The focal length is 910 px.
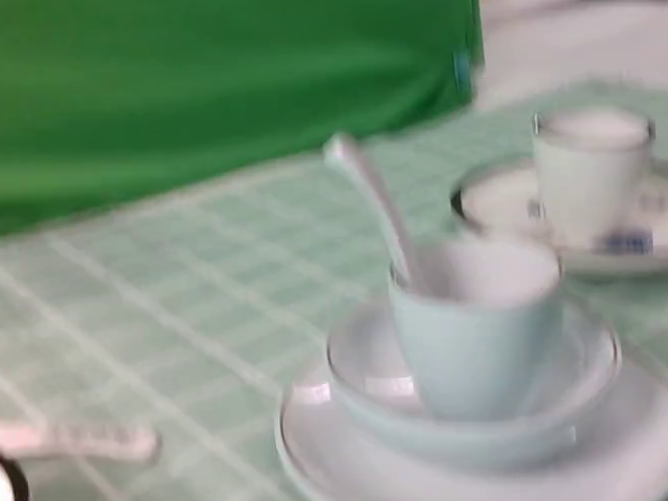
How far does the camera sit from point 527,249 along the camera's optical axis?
0.391 m

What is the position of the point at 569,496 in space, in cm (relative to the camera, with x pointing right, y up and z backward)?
(9.6, -10.0, -36.6)

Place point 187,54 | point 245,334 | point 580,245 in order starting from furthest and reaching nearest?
1. point 187,54
2. point 580,245
3. point 245,334

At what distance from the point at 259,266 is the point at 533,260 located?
253 mm

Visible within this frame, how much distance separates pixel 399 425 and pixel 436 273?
7.6 centimetres

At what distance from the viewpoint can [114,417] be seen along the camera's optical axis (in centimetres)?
45.3

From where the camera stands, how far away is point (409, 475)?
0.378 meters

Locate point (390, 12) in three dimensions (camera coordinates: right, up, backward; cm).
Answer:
(5.0, 21.4, -81.2)

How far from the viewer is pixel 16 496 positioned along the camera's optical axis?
0.326 m

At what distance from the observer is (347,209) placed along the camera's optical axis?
68.1 centimetres

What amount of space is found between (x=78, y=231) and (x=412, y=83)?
34.8 cm

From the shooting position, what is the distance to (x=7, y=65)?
0.622 metres

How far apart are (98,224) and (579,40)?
75.4 cm

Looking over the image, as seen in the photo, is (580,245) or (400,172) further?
(400,172)

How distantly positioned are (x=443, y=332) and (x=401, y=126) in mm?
524

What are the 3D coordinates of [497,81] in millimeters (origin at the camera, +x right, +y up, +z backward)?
(182, 190, -1000)

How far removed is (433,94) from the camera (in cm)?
87.8

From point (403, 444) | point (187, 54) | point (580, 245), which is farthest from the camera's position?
point (187, 54)

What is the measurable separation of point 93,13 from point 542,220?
1.117ft

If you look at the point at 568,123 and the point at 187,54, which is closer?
the point at 568,123

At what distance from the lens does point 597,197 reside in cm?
55.3

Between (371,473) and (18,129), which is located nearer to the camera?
(371,473)

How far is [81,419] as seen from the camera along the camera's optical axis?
0.453 metres
